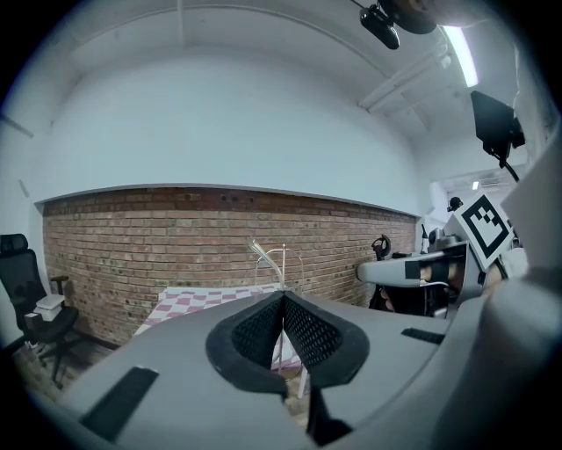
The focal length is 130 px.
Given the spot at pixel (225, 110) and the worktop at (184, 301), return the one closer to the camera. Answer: The worktop at (184, 301).
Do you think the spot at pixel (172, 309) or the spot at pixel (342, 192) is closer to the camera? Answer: The spot at pixel (172, 309).
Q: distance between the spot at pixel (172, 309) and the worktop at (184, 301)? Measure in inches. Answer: ~3.7 in.
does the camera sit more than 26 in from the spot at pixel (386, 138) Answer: Yep.
